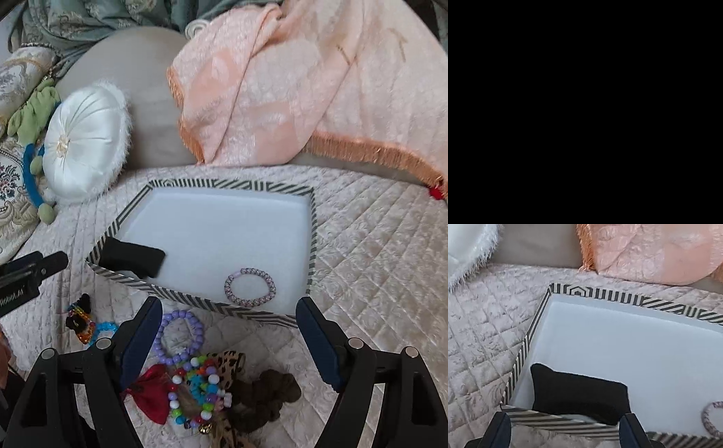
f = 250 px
<question>What's the depth of the surface at (684, 314) in this frame, in inches?</question>
<answer>15.4</answer>
<question>The black velvet cushion at (579, 395) and the surface at (655, 280): distance, in inches?</question>
<answer>13.6</answer>
<question>Which is closer to the camera if you compare the surface at (614, 430) and the surface at (697, 426)?</question>
<answer>surface at (614, 430)</answer>
<question>What's the camera depth reading for the black velvet cushion at (579, 395), in inches?</question>
<answer>9.5</answer>
